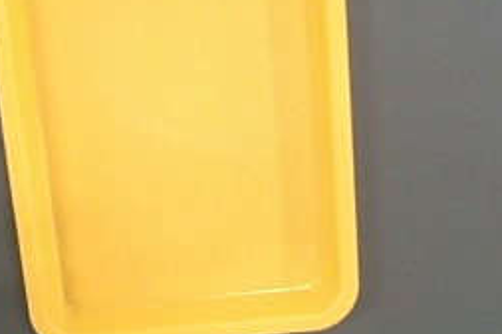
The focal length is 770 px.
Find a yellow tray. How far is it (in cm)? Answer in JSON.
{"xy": [167, 52], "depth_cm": 60.3}
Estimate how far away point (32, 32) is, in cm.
60.0
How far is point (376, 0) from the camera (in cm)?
59.7
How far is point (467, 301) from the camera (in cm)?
64.4
